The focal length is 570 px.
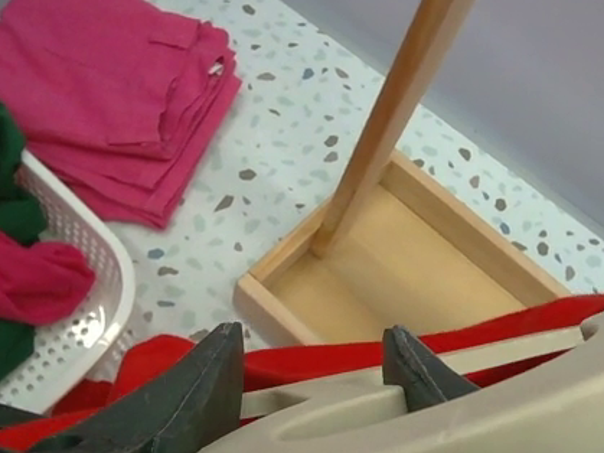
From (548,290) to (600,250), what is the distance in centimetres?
15.1

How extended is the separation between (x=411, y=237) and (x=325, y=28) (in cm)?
32.0

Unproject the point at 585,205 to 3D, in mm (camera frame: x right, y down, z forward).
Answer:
(354, -26, 697)

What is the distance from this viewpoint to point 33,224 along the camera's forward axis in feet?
1.635

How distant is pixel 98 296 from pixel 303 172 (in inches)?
10.14

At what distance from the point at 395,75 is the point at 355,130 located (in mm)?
319

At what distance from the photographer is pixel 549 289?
56.7 centimetres

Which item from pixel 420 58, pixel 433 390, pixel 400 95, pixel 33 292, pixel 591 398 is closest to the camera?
pixel 591 398

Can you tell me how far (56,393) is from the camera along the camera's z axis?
0.402 meters

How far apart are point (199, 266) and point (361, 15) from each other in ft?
1.323

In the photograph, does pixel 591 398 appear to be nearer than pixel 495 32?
Yes

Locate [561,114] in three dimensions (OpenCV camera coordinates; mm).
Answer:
(301, -129, 656)

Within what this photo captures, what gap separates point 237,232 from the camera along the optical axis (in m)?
0.592

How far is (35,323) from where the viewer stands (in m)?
0.478

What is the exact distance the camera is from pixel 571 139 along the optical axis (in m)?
0.666

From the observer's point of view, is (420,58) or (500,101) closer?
(420,58)

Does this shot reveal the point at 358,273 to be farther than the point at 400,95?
Yes

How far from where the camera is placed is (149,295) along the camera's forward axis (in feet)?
1.777

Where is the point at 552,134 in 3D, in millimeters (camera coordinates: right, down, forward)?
(301, -110, 679)

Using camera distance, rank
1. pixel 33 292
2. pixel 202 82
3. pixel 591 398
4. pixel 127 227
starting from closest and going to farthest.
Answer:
pixel 591 398
pixel 33 292
pixel 127 227
pixel 202 82

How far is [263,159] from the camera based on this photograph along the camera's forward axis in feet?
2.108

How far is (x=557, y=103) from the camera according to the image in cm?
65.0

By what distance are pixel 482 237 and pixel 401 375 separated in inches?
20.35
